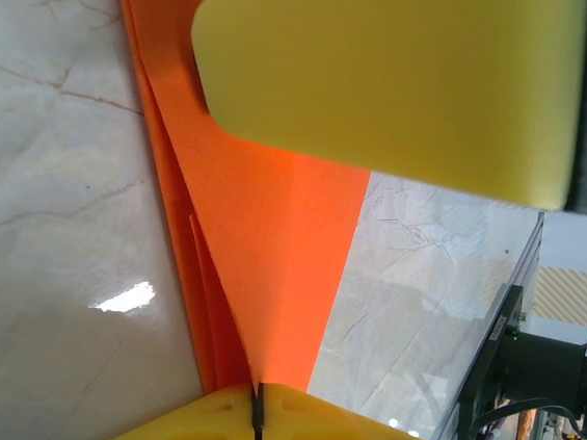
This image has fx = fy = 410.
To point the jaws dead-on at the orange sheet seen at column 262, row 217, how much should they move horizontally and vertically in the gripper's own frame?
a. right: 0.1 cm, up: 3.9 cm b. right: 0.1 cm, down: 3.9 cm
a
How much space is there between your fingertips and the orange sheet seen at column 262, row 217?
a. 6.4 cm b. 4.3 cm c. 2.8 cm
b
